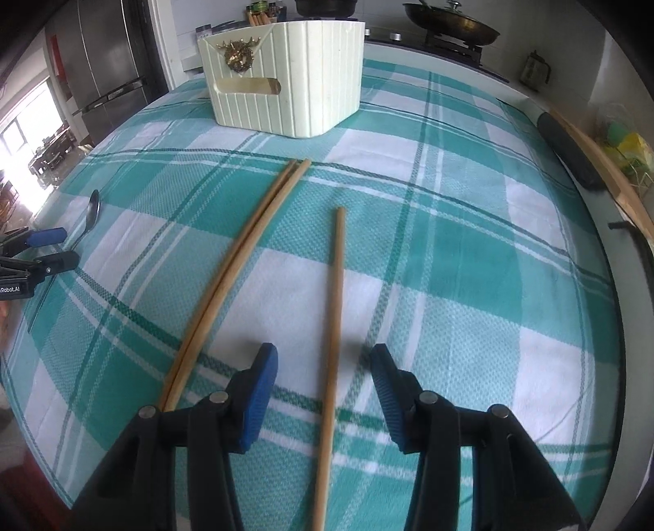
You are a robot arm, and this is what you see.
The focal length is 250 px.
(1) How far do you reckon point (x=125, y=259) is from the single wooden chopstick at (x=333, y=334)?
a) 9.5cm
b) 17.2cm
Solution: b
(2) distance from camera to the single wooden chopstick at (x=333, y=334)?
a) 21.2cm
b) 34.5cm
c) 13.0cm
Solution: c
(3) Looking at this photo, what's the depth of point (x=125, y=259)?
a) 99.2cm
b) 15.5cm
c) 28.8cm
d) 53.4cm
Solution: b
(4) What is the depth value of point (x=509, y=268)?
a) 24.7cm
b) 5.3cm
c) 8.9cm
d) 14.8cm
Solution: d
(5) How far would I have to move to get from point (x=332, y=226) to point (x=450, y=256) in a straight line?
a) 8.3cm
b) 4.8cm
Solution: a
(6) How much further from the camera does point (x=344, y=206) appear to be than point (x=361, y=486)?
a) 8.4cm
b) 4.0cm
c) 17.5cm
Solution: a
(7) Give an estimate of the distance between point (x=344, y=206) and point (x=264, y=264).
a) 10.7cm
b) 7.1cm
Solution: b
